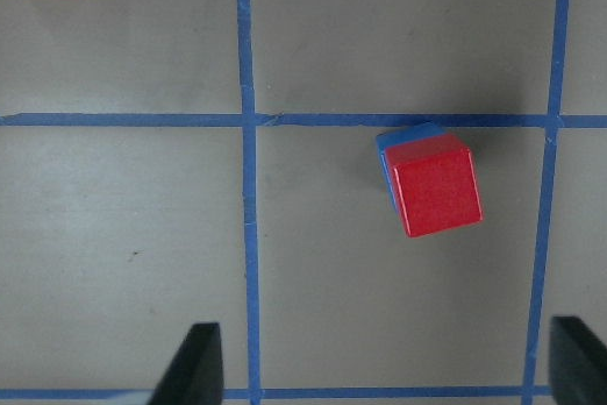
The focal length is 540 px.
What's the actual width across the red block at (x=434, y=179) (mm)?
50
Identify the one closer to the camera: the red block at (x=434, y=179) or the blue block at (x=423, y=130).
red block
